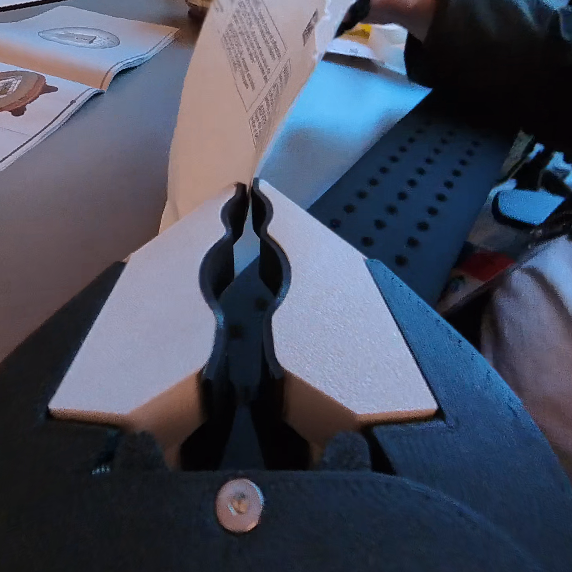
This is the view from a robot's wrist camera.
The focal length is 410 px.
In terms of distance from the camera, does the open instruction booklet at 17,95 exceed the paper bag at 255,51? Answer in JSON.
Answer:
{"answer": true}
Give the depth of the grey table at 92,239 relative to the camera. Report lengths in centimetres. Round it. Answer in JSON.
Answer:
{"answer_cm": 25}
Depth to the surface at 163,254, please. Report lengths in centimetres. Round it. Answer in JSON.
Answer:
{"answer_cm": 10}
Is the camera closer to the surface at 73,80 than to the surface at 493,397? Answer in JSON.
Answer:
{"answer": false}
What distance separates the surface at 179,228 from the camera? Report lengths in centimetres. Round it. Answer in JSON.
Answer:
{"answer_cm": 10}
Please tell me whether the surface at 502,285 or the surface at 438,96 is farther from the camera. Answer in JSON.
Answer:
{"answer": "surface at 438,96"}
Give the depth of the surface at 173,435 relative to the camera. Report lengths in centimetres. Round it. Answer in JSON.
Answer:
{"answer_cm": 7}
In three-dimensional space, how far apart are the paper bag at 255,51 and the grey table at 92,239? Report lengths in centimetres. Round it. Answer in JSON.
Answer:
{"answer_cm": 18}
